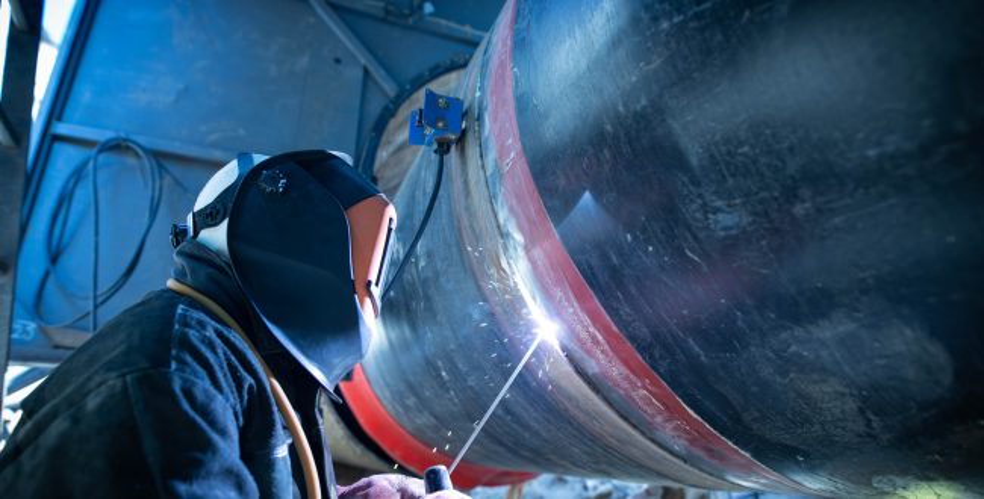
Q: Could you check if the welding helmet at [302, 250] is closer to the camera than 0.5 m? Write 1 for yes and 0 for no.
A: 0
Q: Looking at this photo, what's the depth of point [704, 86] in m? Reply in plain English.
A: It's 0.609 m away.
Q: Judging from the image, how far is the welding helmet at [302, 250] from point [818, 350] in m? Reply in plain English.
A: Roughly 0.643 m.
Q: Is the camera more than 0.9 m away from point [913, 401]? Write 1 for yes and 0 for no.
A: 0
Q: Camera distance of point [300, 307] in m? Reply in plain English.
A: 0.973 m, roughly.
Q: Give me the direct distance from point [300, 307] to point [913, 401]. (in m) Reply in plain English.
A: Just about 0.705 m.
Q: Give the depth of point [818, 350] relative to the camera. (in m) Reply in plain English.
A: It's roughly 0.617 m from the lens.
